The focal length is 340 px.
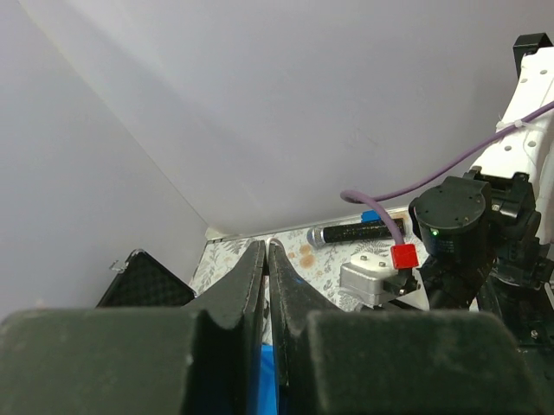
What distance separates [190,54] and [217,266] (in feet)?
1.86

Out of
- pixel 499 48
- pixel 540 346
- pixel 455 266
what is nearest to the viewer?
pixel 455 266

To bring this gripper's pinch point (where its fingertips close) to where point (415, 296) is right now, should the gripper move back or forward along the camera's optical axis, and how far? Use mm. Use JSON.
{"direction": "forward", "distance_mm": 159}

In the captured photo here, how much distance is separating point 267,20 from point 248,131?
0.817ft

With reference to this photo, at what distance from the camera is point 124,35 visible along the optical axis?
67.1 centimetres

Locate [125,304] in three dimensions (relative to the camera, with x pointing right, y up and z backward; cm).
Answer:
(-31.1, -20.3, -72.7)

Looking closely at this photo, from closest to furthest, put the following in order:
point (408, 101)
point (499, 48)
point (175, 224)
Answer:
1. point (499, 48)
2. point (408, 101)
3. point (175, 224)

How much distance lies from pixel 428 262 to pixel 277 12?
47.6 centimetres

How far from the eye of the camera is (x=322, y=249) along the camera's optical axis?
33.11 inches

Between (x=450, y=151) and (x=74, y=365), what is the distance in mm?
796

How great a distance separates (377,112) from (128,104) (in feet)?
1.88

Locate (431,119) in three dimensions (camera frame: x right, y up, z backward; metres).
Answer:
(0.316, 0.178, -0.661)

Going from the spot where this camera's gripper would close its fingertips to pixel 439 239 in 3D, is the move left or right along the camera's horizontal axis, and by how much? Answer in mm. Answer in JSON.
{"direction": "right", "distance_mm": 152}

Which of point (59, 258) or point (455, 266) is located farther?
point (59, 258)

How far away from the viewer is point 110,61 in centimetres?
72.8

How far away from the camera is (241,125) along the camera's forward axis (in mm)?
770

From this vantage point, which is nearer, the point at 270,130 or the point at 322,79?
the point at 322,79

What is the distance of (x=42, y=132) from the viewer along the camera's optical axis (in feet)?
2.23

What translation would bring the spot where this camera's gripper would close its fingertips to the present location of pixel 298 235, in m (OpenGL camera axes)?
(0.076, -0.049, -0.763)

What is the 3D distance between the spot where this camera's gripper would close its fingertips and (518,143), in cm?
37.1

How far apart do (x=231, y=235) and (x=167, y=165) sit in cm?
30.0

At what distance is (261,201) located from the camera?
37.23 inches

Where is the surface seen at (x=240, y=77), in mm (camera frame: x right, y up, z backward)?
(-60, 267, -679)

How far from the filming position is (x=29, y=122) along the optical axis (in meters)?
0.66

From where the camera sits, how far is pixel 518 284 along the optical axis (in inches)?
19.49

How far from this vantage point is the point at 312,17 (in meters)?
0.57

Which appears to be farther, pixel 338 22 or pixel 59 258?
pixel 59 258
